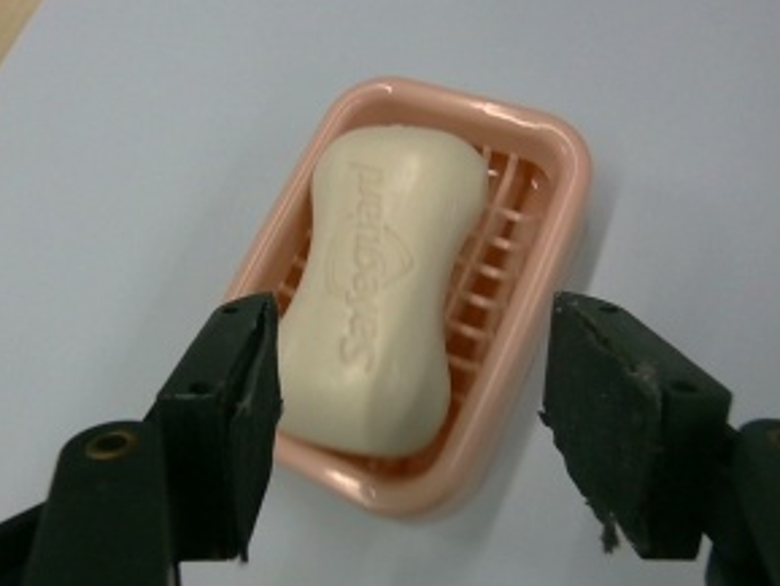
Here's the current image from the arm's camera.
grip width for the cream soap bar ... 38 mm
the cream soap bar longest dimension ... 89 mm
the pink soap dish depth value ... 149 mm
